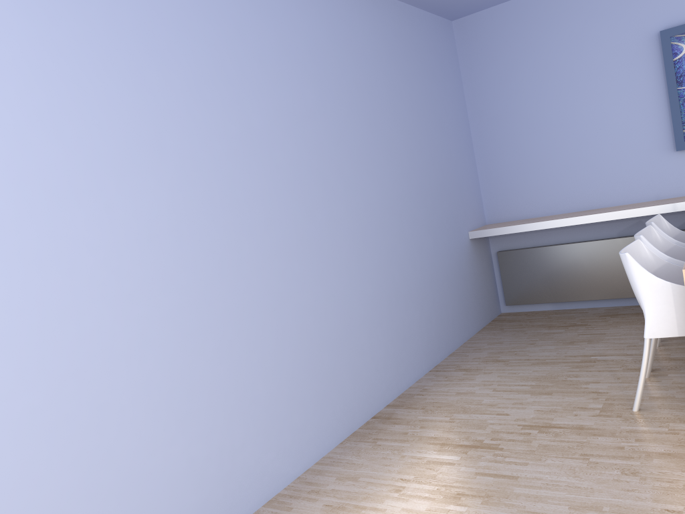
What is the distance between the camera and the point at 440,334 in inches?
175

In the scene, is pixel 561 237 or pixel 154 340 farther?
pixel 561 237

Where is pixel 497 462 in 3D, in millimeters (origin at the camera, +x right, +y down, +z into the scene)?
(705, 934, 2702)

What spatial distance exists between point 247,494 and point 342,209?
1.65 metres

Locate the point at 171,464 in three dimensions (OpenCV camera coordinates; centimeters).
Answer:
(-67, 82, 233)

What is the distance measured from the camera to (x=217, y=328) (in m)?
2.61

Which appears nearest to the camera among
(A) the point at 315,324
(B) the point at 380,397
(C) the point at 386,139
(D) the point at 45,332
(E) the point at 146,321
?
(D) the point at 45,332

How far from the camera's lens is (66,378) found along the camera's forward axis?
2018 mm

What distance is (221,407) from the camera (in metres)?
2.57

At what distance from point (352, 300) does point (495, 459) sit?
1.21m

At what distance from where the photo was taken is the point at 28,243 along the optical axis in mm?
1959

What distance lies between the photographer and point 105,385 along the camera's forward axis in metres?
2.13

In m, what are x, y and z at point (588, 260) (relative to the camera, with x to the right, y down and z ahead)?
(2.06, 0.03, 4.98)

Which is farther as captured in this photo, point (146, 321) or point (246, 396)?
point (246, 396)

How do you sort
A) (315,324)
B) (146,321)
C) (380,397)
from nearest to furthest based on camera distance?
(146,321), (315,324), (380,397)

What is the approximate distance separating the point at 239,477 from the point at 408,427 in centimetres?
106

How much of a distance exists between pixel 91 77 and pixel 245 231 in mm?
938

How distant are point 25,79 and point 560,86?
4.19 meters

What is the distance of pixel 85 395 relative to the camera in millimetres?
2069

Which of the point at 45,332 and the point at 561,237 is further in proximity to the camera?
the point at 561,237

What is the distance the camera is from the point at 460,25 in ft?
17.3

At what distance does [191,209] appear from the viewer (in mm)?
2557

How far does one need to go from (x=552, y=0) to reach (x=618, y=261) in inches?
86.5
